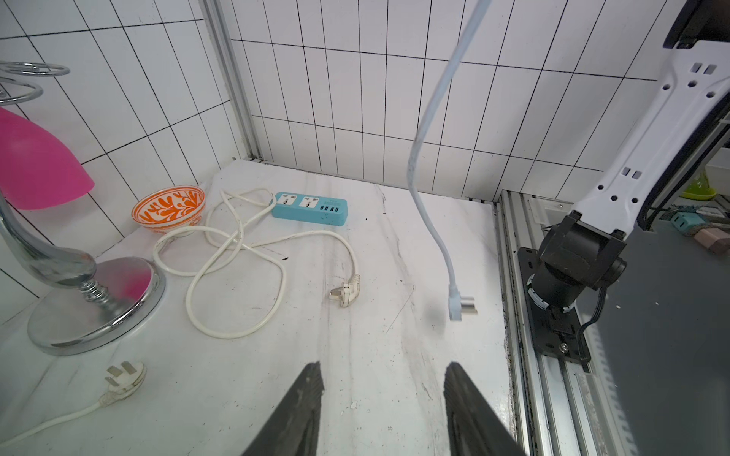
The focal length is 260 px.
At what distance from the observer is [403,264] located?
18.05 inches

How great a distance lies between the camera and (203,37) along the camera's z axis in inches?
21.37

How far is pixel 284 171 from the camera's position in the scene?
2.164 ft

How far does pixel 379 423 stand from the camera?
0.29 m

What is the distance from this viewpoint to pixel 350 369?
0.33 metres

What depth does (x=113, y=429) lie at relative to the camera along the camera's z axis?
0.28m

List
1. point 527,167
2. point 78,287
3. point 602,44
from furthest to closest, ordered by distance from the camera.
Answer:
point 527,167
point 602,44
point 78,287

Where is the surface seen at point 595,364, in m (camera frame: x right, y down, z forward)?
(0.290, 0.170, 0.343)

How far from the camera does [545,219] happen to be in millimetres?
557

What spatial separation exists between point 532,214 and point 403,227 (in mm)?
289

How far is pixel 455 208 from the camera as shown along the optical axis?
587mm

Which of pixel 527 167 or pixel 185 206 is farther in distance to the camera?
pixel 527 167

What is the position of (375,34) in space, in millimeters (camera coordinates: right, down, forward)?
(-5, -358, 502)

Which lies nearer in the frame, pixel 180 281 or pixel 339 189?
pixel 180 281

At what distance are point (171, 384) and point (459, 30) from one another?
66.9cm

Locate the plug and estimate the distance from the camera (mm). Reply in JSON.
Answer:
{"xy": [458, 304], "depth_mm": 370}

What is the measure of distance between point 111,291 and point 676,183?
3.239ft

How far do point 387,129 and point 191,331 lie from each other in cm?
52.4
